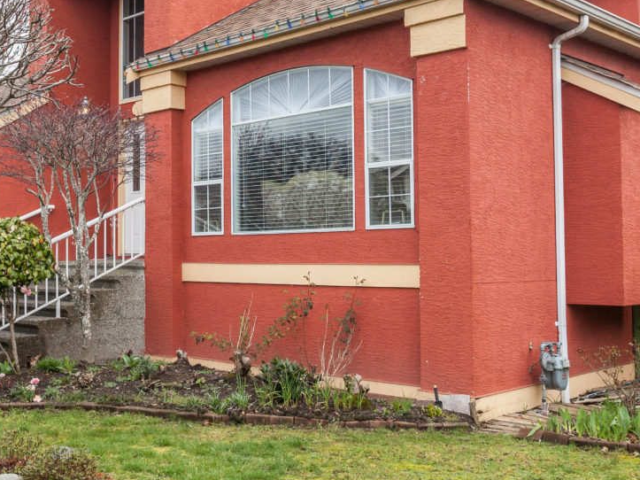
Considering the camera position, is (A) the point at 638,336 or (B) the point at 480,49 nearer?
(B) the point at 480,49

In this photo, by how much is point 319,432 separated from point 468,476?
1.56 m

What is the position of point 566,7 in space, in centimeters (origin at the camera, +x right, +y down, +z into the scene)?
(238, -230, 848)

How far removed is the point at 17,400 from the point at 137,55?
263 inches

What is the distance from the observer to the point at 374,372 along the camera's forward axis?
332 inches

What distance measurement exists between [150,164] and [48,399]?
11.1 feet

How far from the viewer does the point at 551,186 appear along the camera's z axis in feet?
29.1

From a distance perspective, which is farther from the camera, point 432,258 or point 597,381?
point 597,381

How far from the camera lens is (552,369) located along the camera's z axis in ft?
27.5

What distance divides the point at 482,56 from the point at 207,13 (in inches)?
177

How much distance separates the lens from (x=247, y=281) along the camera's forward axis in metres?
9.31

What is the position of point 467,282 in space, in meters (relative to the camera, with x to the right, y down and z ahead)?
(1.28, 0.37, 7.60)

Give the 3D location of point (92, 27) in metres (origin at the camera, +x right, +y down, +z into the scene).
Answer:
(-3.70, -3.47, 12.76)

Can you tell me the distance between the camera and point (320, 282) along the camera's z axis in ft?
28.8

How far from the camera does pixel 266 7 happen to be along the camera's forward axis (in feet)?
35.2

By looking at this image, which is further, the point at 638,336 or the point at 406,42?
the point at 638,336

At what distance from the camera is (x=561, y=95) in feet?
29.6

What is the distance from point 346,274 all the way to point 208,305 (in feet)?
6.53

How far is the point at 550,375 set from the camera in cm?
840

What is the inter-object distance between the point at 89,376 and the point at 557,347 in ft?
15.8

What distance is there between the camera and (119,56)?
12.8 metres
